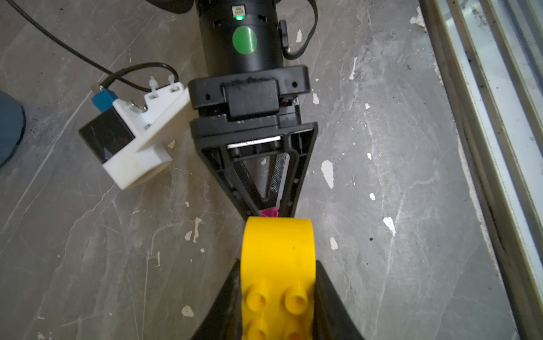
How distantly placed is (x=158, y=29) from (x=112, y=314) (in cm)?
32.7

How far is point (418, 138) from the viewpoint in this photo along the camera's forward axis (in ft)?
0.614

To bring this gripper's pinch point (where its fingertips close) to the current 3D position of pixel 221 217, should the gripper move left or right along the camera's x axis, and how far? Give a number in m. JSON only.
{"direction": "left", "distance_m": 0.055}

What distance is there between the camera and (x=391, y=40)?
0.211m

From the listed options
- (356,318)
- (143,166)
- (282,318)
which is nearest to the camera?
(282,318)

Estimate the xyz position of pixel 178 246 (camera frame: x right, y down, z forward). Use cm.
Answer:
(-10.0, 8.0, 20.0)

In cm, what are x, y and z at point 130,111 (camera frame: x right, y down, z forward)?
(-10.3, -3.6, 13.7)

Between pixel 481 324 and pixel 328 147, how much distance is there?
18.3 centimetres

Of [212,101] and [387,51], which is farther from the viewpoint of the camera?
[387,51]

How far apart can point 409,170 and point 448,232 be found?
0.058m

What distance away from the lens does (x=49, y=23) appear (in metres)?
0.297

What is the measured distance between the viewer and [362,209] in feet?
0.598

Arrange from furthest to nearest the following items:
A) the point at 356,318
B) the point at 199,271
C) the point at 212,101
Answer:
the point at 199,271 > the point at 356,318 > the point at 212,101

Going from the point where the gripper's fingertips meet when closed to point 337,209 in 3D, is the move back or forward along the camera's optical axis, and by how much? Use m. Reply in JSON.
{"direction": "forward", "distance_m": 0.090}

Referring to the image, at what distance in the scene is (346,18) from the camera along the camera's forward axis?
0.733 feet

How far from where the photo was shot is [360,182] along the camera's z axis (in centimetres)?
18.7

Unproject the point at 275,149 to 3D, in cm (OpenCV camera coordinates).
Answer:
(0.2, -0.9, 12.0)

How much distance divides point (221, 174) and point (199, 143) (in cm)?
2.3

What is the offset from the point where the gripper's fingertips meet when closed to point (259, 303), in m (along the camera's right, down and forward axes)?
(-0.005, -0.003, -0.026)

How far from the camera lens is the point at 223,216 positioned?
199mm

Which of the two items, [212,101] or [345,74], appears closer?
[212,101]

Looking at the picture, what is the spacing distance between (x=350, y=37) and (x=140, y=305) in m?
0.353

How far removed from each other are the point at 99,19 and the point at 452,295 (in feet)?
1.730

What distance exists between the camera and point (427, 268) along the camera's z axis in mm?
166

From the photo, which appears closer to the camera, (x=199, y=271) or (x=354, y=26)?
(x=199, y=271)

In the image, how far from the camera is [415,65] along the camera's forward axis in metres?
0.202

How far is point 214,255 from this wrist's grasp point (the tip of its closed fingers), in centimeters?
12.0
